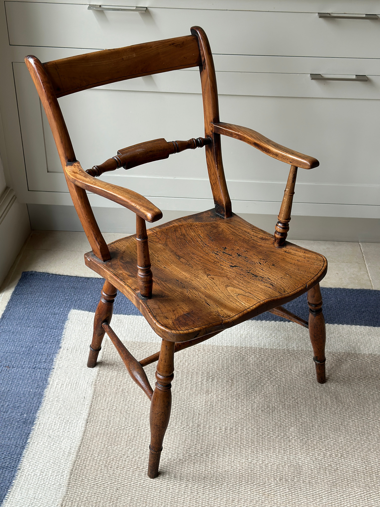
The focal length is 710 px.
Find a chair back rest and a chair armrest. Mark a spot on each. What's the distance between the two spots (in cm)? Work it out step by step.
Chair back rest: at (118, 71), depth ≈ 177.9 cm
Chair armrest: at (265, 145), depth ≈ 178.1 cm
Difference across the image ≈ 41.2 cm
Depth difference = 178.1 − 177.9 = 0.2 cm
Distance = √(difference across the image² + depth difference²) = √(41.2² + 0.2²) = 41.2 cm
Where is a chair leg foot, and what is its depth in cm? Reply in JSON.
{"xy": [161, 405], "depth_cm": 167.7}
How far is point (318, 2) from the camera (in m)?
2.111
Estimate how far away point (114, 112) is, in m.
2.305
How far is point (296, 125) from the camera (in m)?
2.327
